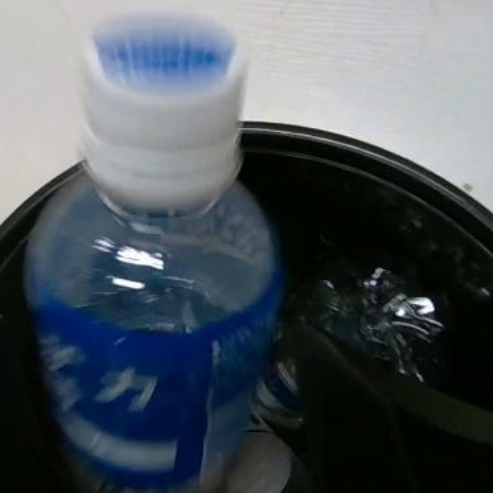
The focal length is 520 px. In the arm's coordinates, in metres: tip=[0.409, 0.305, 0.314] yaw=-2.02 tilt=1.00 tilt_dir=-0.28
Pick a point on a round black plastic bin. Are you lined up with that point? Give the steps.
Round black plastic bin: pixel (337, 196)
Going straight down, the gripper lands at: (250, 325)
Error right in the image ~ 0.056 m
Error up in the image ~ 0.050 m
Image right, in the arm's axes = (cos(yaw), sin(yaw)) = (cos(-2.02), sin(-2.02)) = (-0.434, -0.901)
Image up, in the arm's axes = (-sin(yaw), cos(yaw)) = (0.901, -0.434)
Move = error right * image right + error up * image up = 0.056 * (-0.434, -0.901) + 0.050 * (0.901, -0.434) = (0.021, -0.072) m
Goal = tip + move = (0.409, 0.305) + (0.021, -0.072) = (0.430, 0.233) m
Distance to move = sqrt(0.021**2 + (-0.072)**2) = 0.075 m
Lined up (within 0.02 m)? 0.075 >= 0.02, so no
